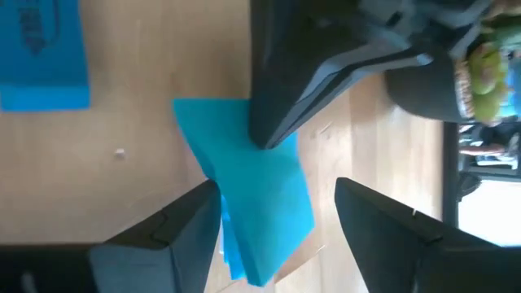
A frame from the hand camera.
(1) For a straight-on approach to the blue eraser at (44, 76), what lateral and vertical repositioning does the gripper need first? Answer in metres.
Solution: Left: 0.068 m and up: 0.048 m
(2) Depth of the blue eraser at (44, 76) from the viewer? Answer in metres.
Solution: 0.070 m
